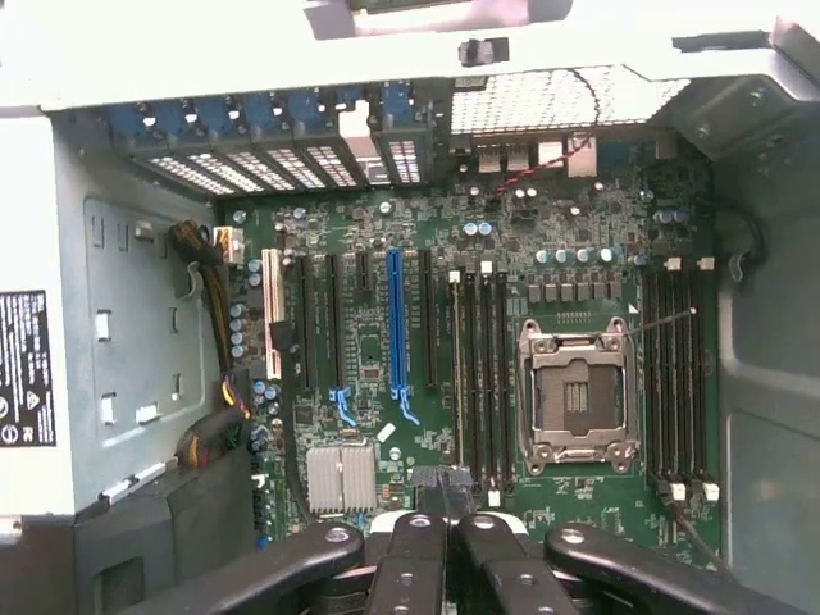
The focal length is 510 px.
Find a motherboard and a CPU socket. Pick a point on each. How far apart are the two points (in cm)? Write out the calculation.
Motherboard: pixel (510, 340), depth ~ 33.3 cm
CPU socket: pixel (577, 387), depth ~ 32.9 cm
Gap across the image ~ 5.3 cm
Depth gap = 33.3 - 32.9 = 0.4 cm
Total distance = sqrt(gap across the image**2 + depth gap**2) = sqrt(5.3**2 + 0.4**2) = 5.3 cm
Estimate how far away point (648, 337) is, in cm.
32.5
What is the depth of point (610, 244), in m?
0.329
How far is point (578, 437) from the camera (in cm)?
32.7
